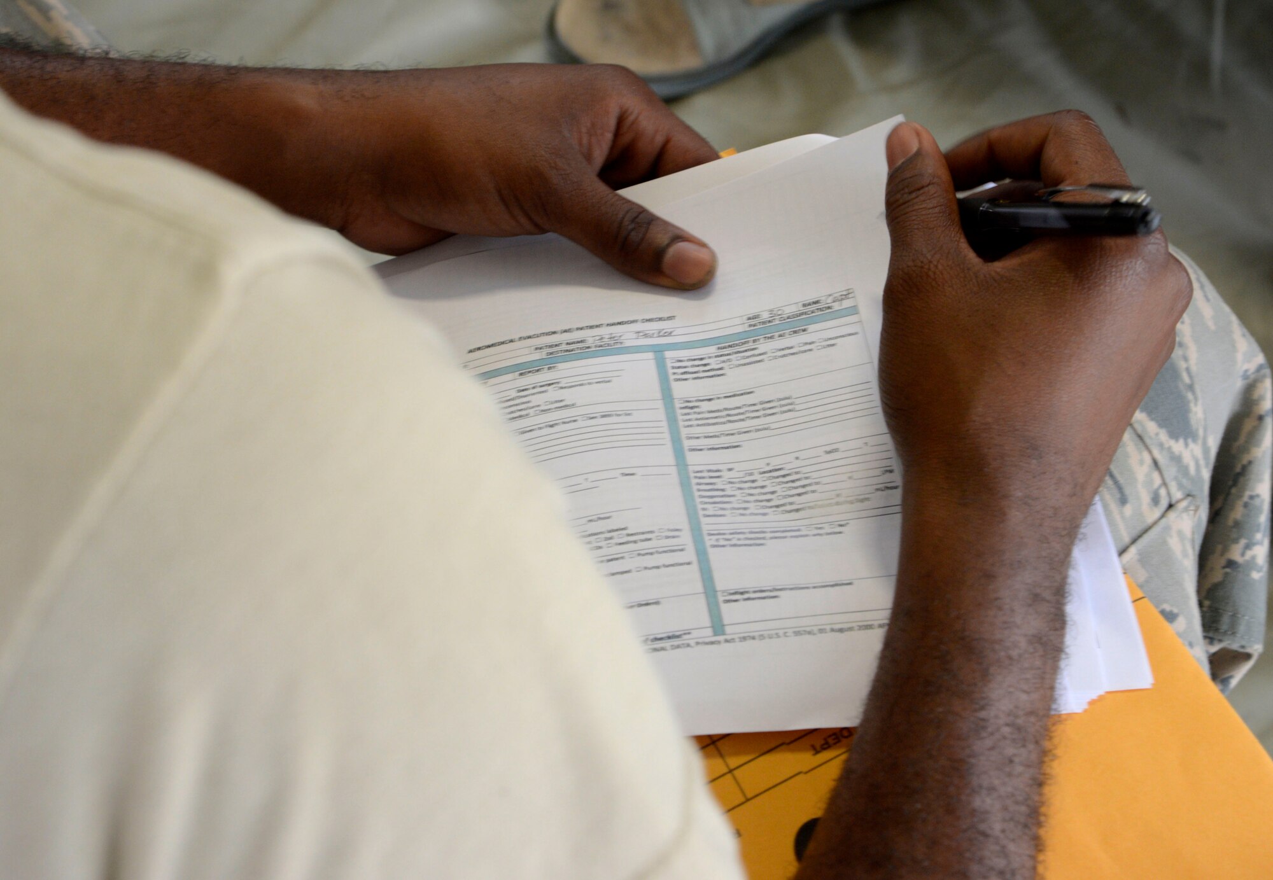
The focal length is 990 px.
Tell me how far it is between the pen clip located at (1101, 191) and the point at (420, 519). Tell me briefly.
Estimated: 0.307 m.
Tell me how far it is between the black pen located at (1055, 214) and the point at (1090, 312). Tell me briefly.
Estimated: 0.039 m.
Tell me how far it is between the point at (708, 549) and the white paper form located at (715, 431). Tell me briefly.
Estimated: 0.057 m.
